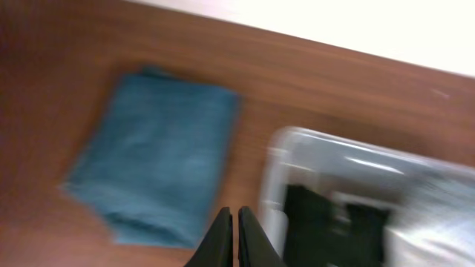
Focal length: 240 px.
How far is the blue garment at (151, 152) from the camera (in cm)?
35.0
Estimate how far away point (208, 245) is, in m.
0.064
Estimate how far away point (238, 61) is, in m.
0.453
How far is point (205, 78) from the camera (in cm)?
43.9
